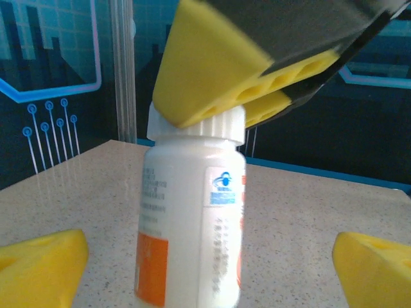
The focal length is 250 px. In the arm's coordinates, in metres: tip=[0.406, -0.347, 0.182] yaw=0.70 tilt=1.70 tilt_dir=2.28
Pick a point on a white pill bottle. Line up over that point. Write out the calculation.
White pill bottle: at (193, 219)
Going straight down, the gripper lands at: (208, 245)
Gap right in the picture ≈ -0.006 m
Gap up in the picture ≈ 0.000 m
Picture right, in the arm's axes = (cos(yaw), sin(yaw)) = (cos(0.70), sin(0.70)) = (0.765, 0.644)
Picture up, in the arm's axes = (-sin(yaw), cos(yaw)) = (-0.644, 0.765)
Move = gap right * picture right + gap up * picture up = -0.006 * (0.765, 0.644) + 0.000 * (-0.644, 0.765) = (-0.005, -0.004) m
New position = tip + move = (0.406, -0.347) + (-0.005, -0.004) = (0.401, -0.351) m
Length of the move = sqrt((-0.005)^2 + (-0.004)^2) = 0.006 m
Lined up before the move (within 0.02 m)? 0.006 < 0.02, so yes
